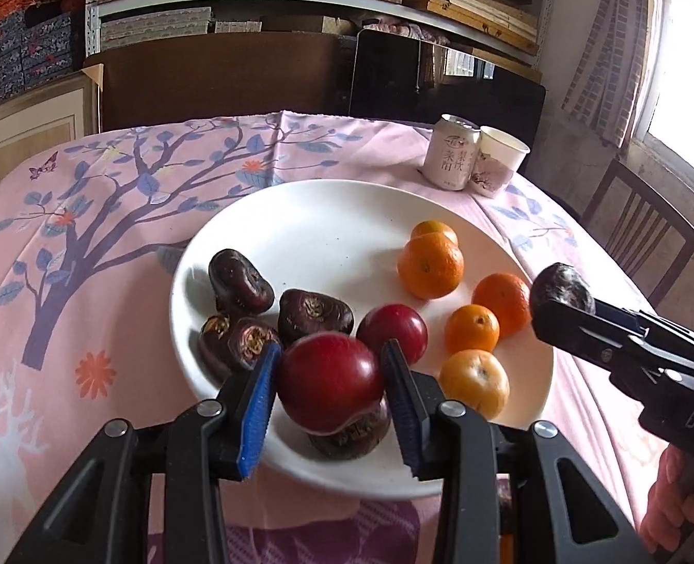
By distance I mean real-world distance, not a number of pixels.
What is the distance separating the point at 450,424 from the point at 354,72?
108.9 centimetres

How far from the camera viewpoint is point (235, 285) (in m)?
0.166

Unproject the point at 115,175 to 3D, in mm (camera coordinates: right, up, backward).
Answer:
(-278, 127, -293)

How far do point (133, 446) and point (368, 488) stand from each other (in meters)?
0.090

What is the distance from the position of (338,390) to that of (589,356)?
103 millimetres

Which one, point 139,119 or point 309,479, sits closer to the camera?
point 309,479

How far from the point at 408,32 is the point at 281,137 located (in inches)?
37.48

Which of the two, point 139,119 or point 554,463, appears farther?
point 139,119

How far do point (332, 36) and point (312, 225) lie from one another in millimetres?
972

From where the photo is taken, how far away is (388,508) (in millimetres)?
132

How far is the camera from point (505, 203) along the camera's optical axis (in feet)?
1.284

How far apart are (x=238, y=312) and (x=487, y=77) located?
134.4 centimetres

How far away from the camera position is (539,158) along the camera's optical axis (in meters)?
1.317

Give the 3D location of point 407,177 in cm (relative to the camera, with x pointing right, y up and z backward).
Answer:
(8.0, 13.4, -39.3)

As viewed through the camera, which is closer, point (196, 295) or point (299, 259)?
point (196, 295)

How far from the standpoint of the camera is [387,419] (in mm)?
139

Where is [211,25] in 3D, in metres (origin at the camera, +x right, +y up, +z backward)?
(-0.440, 0.857, -0.731)

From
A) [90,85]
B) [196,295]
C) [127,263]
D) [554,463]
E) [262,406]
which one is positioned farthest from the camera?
[90,85]

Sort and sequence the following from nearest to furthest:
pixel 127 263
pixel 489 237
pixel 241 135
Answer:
pixel 127 263, pixel 489 237, pixel 241 135

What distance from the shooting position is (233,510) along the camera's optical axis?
0.387ft

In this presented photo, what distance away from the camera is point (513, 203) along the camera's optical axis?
39.3 cm

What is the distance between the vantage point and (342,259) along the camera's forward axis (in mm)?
250

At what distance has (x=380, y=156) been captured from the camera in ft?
1.401
